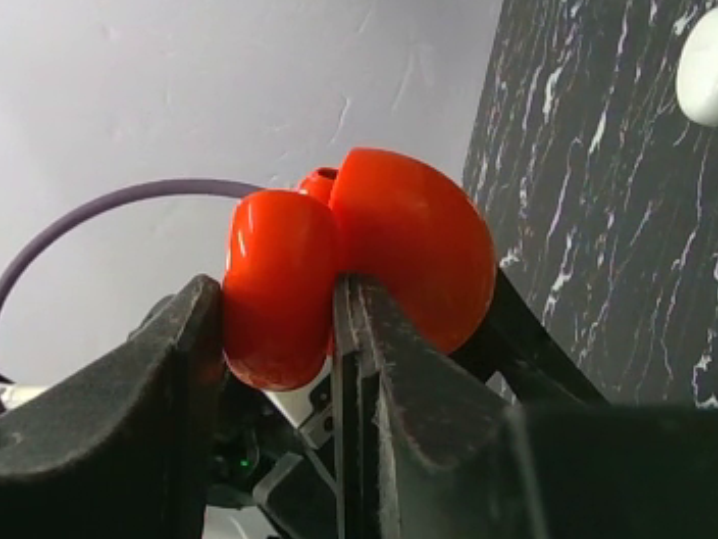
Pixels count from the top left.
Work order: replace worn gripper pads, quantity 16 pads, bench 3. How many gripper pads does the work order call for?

The work order calls for 16 pads.

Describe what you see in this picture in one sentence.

Dark gripper jaws are at a glossy, rounded red-orange object, with a plain grey surface, a black surface with white marble-like veins, and a curved cable behind it.

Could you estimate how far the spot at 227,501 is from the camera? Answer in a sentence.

Measured from the camera, the spot at 227,501 is 44.7 cm away.

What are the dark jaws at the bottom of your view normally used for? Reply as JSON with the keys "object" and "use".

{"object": "gripper jaws", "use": "grasping and holding objects"}

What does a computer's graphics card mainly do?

A graphics card mainly processes and renders images for display on a screen.

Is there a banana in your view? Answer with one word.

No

